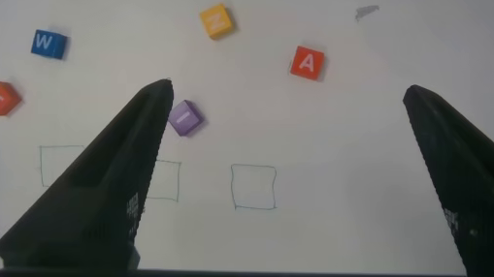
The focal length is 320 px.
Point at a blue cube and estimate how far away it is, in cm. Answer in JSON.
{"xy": [49, 41], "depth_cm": 36.7}
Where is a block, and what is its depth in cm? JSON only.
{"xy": [1, 99], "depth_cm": 36.7}
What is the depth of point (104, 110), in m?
0.37
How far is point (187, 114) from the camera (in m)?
0.35
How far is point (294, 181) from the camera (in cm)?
34.9
